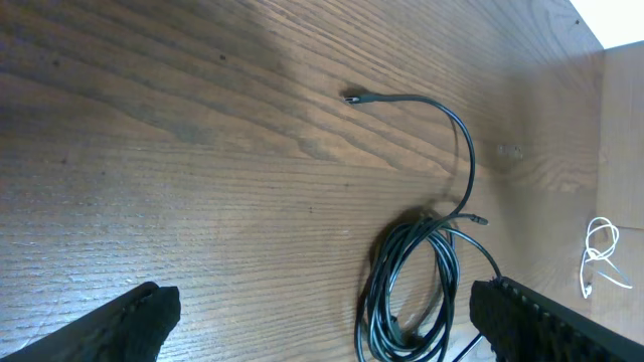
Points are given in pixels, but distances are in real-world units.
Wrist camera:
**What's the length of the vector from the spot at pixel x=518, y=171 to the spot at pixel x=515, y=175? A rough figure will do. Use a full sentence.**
Between the spot at pixel x=518, y=171 and the spot at pixel x=515, y=175, the distance is 1 centimetre.

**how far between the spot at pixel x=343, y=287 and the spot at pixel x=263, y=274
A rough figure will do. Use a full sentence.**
The direct distance between the spot at pixel x=343, y=287 and the spot at pixel x=263, y=274 works out to 7 centimetres.

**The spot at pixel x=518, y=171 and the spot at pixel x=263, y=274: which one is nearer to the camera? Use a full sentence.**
Depth-wise, of the spot at pixel x=518, y=171 and the spot at pixel x=263, y=274, the nearer is the spot at pixel x=263, y=274.

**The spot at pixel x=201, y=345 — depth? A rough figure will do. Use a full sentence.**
From the viewpoint of this photo, the spot at pixel x=201, y=345 is 19 centimetres away.

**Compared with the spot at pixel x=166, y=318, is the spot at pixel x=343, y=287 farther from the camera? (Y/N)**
Y.

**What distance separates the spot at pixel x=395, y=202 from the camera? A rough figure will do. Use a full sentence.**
Along the camera's viewing axis, the spot at pixel x=395, y=202 is 29 centimetres out.

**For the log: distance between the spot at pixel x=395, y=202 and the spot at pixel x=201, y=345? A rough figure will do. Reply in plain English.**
Straight-line distance, the spot at pixel x=395, y=202 to the spot at pixel x=201, y=345: 19 centimetres.

